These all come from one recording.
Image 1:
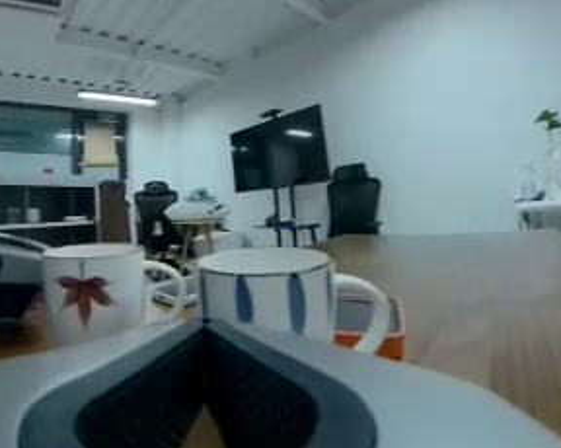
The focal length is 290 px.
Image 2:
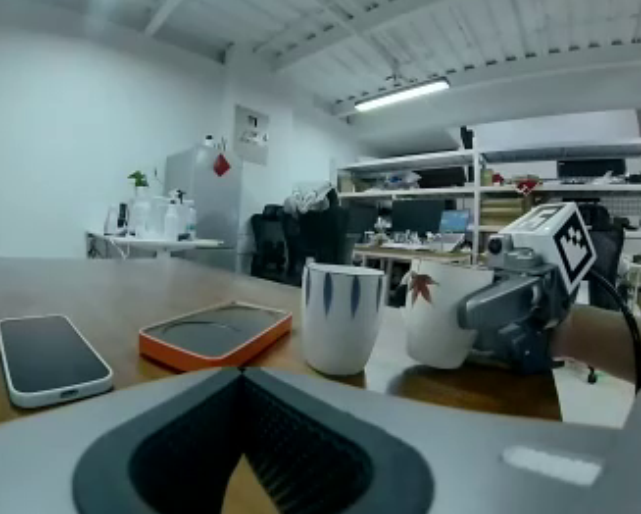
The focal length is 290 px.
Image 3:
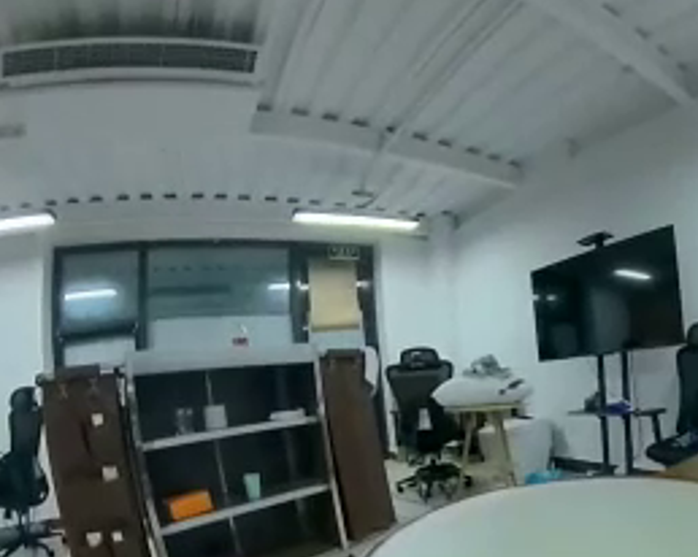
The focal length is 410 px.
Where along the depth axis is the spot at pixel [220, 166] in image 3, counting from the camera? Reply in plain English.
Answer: From the lens, the spot at pixel [220, 166] in image 3 is about 412 centimetres away.
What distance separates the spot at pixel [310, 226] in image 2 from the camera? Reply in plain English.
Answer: Relative to the camera, the spot at pixel [310, 226] in image 2 sits at a depth of 226 centimetres.
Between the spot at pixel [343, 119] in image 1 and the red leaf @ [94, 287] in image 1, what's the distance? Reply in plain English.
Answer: The distance from the spot at pixel [343, 119] in image 1 to the red leaf @ [94, 287] in image 1 is 300 centimetres.
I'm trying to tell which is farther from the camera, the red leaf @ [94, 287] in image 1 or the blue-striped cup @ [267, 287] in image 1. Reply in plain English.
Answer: Checking the red leaf @ [94, 287] in image 1 against the blue-striped cup @ [267, 287] in image 1, the farther from the camera turns out to be the red leaf.
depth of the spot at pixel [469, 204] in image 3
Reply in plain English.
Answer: Along the camera's viewing axis, the spot at pixel [469, 204] in image 3 is 475 centimetres out.
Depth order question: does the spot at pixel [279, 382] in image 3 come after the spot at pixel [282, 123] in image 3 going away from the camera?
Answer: no
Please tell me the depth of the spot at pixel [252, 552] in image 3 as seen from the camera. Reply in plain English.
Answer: The spot at pixel [252, 552] in image 3 has a depth from the camera of 179 centimetres.
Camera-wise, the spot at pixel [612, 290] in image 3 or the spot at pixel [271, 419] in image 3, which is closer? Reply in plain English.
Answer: Looking at the spot at pixel [612, 290] in image 3 and the spot at pixel [271, 419] in image 3, the camera sits closer to the spot at pixel [271, 419] in image 3.
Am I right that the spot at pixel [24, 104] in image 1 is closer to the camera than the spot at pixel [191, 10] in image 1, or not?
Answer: no
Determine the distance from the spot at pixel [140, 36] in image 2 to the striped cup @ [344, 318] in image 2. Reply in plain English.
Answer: Measured point to point, the spot at pixel [140, 36] in image 2 and the striped cup @ [344, 318] in image 2 are 329 centimetres apart.
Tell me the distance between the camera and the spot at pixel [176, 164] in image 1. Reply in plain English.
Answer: The camera is separated from the spot at pixel [176, 164] in image 1 by 480 centimetres.
